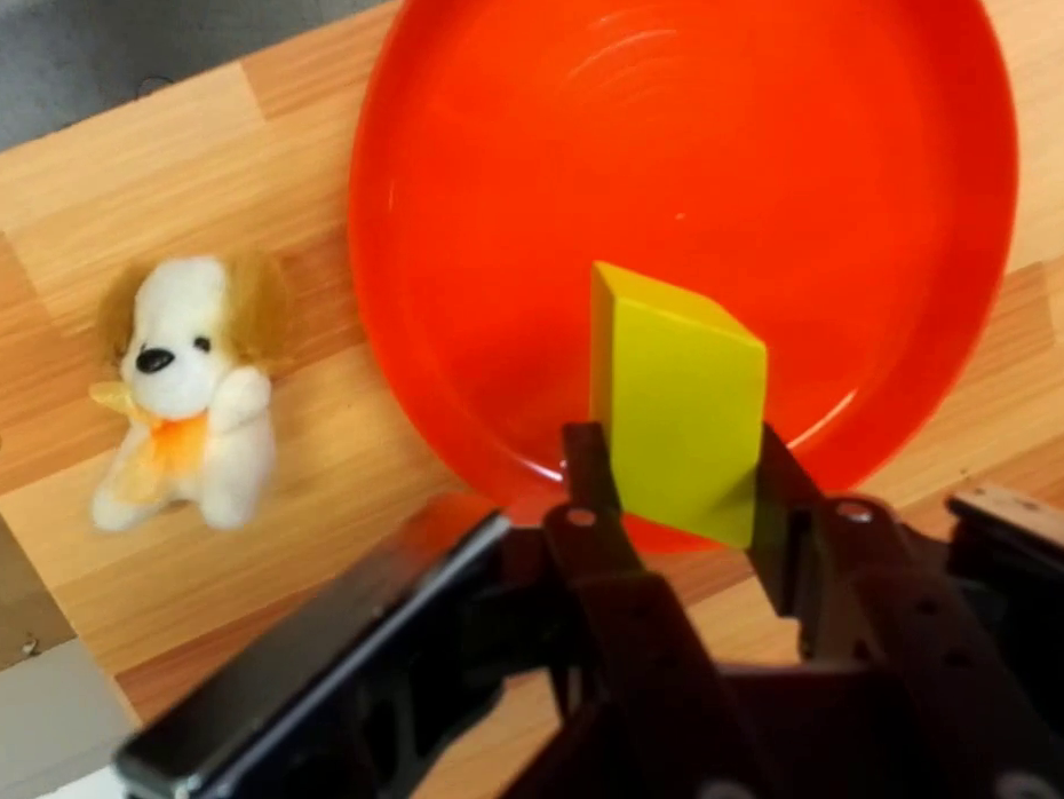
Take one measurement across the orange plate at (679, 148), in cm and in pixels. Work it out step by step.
Physical size ≈ 17.1 cm
Edge pixels: (348, 240), (1010, 240)
Size in the image = 1010 - 348 = 662 px
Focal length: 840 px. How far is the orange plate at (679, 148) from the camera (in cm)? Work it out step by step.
Distance from the camera = focal length · physical size / size in the image = 840 · 17.1 / 662 = 21.7 cm
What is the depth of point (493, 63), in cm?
20.8
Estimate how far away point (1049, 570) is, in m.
0.114
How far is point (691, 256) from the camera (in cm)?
22.7
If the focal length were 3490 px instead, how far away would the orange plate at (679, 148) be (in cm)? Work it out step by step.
Distance from the camera = focal length · physical size / size in the image = 3490 · 17.1 / 662 = 90.1 cm
